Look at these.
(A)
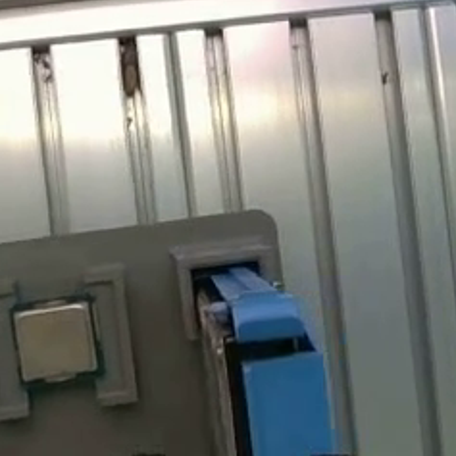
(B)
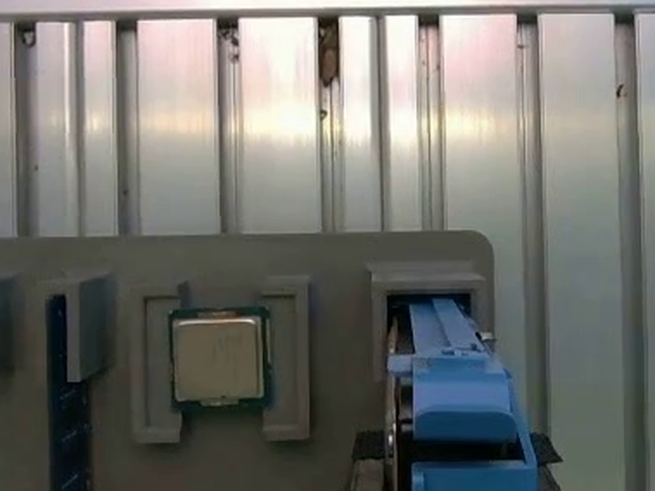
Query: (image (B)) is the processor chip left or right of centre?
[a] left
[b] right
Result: [a] left
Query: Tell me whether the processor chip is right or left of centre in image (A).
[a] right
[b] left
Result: [b] left
